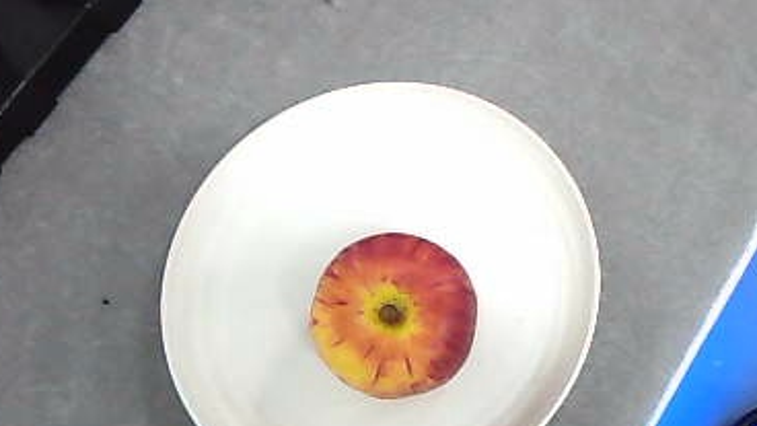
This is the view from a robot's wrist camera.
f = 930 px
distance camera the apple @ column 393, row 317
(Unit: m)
Roughly 0.41 metres.
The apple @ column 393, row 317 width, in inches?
Roughly 3 inches.
